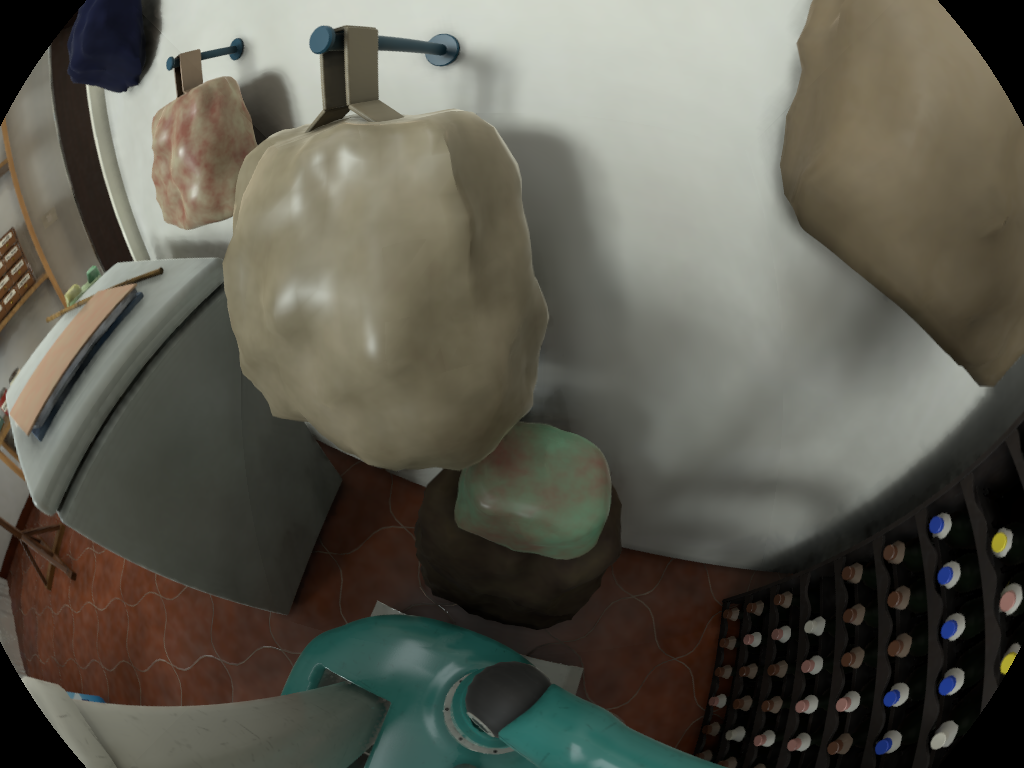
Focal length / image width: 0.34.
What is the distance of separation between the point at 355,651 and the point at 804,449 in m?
0.87

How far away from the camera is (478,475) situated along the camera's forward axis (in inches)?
14.26

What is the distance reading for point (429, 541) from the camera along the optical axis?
47.4 centimetres

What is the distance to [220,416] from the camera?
1.574 feet

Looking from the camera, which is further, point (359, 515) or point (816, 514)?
point (359, 515)

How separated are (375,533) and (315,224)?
995 millimetres

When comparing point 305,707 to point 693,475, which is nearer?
point 305,707

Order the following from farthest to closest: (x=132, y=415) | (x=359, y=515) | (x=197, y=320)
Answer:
(x=359, y=515) → (x=197, y=320) → (x=132, y=415)

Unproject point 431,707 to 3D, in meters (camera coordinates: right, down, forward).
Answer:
(-0.131, 0.526, 0.376)

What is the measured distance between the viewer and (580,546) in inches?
14.37

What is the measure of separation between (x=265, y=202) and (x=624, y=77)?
12.62 inches

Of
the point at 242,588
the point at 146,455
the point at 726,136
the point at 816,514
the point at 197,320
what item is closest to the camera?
the point at 726,136

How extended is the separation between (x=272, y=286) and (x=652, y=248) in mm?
364

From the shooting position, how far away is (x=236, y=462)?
1.745 feet

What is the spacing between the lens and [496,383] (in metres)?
0.24

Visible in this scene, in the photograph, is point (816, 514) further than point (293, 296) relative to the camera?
Yes

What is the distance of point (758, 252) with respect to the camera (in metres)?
0.29

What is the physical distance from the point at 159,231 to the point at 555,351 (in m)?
1.18

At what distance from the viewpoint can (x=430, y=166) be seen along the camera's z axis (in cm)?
16.7

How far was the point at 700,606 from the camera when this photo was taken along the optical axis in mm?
837

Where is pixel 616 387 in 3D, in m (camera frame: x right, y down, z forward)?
(0.159, 0.005, 0.510)

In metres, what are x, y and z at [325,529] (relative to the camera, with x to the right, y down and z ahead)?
(-0.594, 0.463, 0.923)

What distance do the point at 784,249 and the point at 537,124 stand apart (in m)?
0.30
